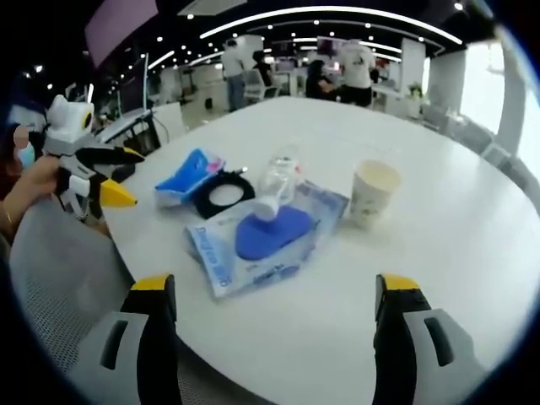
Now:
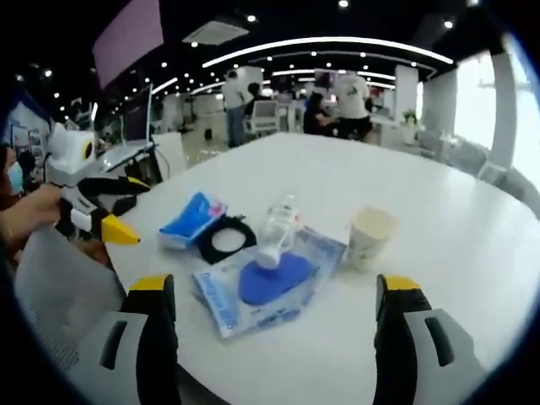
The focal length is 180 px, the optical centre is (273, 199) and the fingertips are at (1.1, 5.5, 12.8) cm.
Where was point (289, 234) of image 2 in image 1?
[288, 185]
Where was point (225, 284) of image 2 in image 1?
[221, 239]
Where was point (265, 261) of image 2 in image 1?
[263, 212]
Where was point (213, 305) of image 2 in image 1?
[207, 260]
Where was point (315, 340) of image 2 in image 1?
[316, 301]
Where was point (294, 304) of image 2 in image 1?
[292, 259]
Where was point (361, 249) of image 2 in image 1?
[364, 203]
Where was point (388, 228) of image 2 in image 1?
[392, 181]
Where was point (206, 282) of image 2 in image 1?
[201, 236]
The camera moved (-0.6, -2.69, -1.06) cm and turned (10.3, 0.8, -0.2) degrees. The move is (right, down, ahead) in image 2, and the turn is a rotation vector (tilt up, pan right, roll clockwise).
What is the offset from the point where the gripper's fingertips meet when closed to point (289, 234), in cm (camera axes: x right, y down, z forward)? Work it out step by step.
Match in image 1: (288, 185)
Lens distortion: small
Without the rotation = (288, 185) rotated by (-10.3, -0.8, 0.2) degrees = (285, 217)
Shift in y = 217 - 234 = -17 px
Pixels from centre = 217 - 199 = 18 px
Depth = (focal length * move down - pixels from centre * move ahead) / shift = (180 * (-2.69) - 18 * (-1.06)) / (-17) = (-484.2 - (-19.08)) / (-17) = -465.12 / (-17) = 27.4 cm
Right of the camera = (x - centre x) * depth / focal length = (289 - 273) * 27.4 / 180 = 2.4 cm
Down from the camera = (y - centre y) * depth / focal length = (234 - 199) * 27.4 / 180 = 5.3 cm
Offset = (right, down, depth) - fingertips = (2.4, 5.3, 27.4) - (1.1, 5.5, 12.8) = (1.3, -0.2, 14.6) cm
Would closing now pinch that exact spot? no
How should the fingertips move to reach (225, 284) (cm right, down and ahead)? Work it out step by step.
Match in image 1: (221, 239)
Lens distortion: too large to triangulate
Depth ~ 22.5 cm
Right of the camera ~ -6.7 cm
Down from the camera ~ 12.0 cm
Offset = (right, down, depth) - fingertips = (-6.7, 12.0, 22.5) - (1.1, 5.5, 12.8) = (-7.8, 6.5, 9.7) cm
Would closing now pinch that exact spot? no
